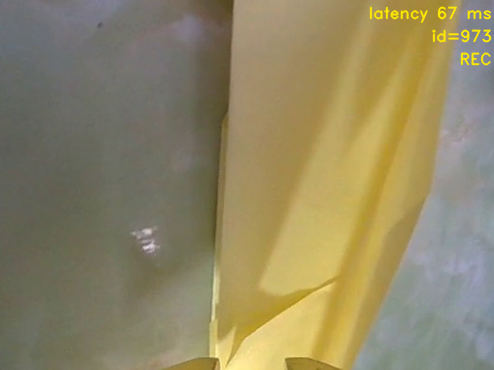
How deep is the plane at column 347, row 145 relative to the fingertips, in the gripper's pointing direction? approx. 4.3 cm
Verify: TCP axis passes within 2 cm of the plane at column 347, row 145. no
